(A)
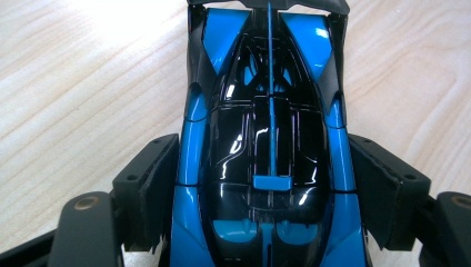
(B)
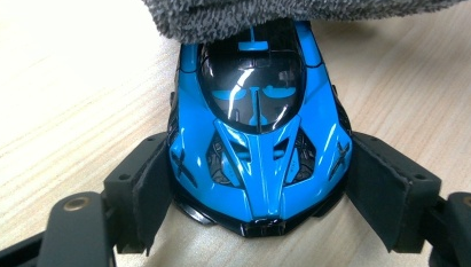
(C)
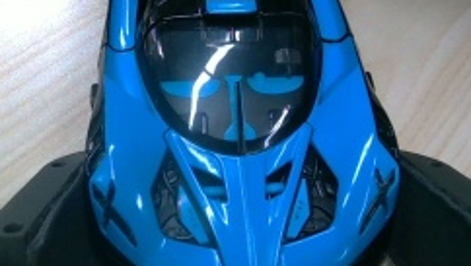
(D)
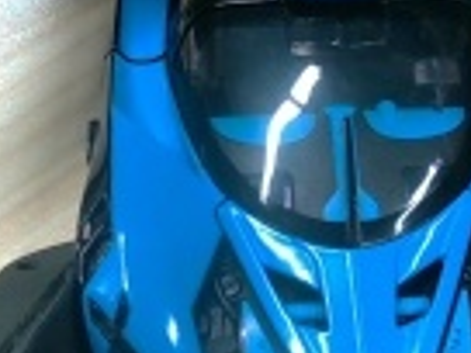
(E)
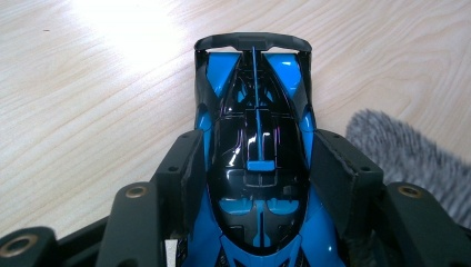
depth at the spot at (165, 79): 170 mm.
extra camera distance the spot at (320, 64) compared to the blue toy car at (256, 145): 91 mm.
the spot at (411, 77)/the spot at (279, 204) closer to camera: The spot at (279, 204).
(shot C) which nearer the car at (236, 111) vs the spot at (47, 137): The car at (236, 111).
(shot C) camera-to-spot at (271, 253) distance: 75 mm.
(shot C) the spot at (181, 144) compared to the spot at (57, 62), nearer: The spot at (181, 144).
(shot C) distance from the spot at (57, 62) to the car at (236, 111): 75 mm.
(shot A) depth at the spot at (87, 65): 128 mm.
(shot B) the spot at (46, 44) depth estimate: 147 mm.
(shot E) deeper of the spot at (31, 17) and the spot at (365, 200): The spot at (31, 17).
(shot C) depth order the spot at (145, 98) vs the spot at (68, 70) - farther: The spot at (68, 70).
